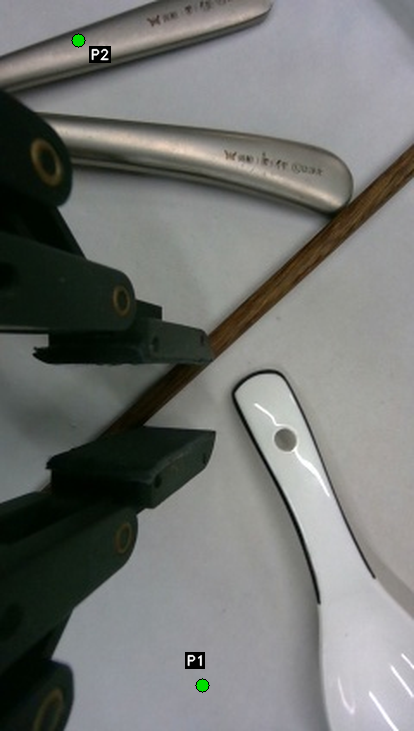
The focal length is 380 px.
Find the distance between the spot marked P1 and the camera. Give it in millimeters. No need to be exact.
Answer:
119mm
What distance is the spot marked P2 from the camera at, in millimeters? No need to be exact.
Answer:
103mm
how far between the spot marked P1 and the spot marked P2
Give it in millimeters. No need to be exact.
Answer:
197mm
